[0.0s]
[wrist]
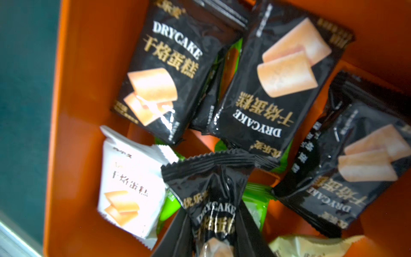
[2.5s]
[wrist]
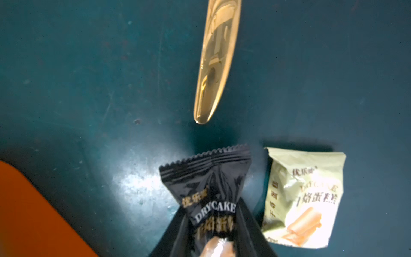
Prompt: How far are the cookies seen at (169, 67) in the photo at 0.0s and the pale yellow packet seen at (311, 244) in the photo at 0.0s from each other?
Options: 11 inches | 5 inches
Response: 5 inches

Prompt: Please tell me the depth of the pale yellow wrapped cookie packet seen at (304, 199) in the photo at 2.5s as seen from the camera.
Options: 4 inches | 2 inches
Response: 4 inches

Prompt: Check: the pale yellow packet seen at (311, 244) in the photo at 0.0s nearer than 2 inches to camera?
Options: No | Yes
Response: No

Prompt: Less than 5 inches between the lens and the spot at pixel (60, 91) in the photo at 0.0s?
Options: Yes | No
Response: Yes

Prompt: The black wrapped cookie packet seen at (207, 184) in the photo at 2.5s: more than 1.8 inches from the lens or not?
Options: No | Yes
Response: Yes

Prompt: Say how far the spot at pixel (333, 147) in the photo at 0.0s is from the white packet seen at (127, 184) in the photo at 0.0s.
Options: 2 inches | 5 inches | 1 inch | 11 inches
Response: 5 inches

